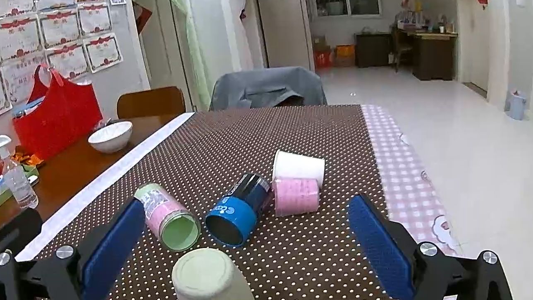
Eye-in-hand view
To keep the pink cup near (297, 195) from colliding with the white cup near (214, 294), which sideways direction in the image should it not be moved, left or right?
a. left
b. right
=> a
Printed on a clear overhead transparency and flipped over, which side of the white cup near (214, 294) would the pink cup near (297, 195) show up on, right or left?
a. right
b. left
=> b
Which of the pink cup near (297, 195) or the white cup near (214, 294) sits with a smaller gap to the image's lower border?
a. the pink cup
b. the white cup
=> b
